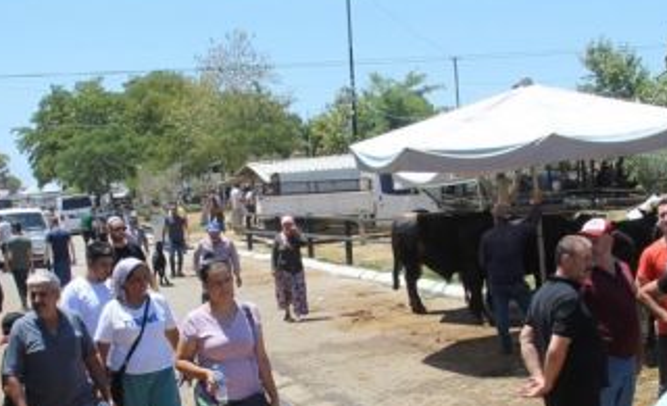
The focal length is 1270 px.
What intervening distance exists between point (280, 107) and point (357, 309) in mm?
51524

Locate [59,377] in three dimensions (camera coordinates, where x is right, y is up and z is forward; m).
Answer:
(-1.60, -1.02, 7.34)

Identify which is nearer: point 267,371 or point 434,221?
point 267,371

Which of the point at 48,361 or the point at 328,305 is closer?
the point at 48,361

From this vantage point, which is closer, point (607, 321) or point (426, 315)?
point (607, 321)

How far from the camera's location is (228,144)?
225 feet

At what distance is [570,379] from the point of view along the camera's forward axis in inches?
286

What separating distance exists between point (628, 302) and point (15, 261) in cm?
1428

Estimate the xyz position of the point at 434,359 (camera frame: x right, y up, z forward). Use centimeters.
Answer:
(115, -179, 1449)

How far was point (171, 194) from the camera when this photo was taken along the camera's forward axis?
7393 cm

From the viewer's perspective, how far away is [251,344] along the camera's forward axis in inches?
291

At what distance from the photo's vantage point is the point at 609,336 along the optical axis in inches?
309

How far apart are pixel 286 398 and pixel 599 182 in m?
30.4

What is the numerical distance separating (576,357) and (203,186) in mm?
65748

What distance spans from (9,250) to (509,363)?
10.1 metres

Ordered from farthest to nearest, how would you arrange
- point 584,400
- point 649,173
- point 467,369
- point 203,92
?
1. point 203,92
2. point 649,173
3. point 467,369
4. point 584,400

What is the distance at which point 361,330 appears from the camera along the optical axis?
17599 mm

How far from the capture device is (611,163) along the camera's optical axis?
153 feet

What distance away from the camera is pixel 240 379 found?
7310mm

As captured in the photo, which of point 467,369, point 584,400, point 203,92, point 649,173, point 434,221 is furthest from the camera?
point 203,92

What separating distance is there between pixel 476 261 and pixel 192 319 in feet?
32.5

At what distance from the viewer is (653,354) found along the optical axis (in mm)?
13152

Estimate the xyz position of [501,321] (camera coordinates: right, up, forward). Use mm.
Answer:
(1852, -1314, 14056)
